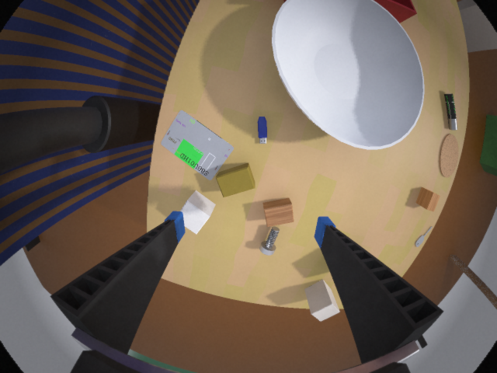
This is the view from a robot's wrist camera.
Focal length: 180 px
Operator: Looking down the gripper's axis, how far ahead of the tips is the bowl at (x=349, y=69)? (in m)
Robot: 0.096 m
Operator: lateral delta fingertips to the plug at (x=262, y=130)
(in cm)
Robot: Right by 1.3 cm
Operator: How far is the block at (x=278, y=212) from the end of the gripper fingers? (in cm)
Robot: 9.5 cm
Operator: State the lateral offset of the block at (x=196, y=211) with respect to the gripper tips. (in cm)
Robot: Left by 6.4 cm
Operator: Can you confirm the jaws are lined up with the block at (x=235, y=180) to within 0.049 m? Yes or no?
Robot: Yes
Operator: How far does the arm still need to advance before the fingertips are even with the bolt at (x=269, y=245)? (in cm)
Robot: 9.1 cm
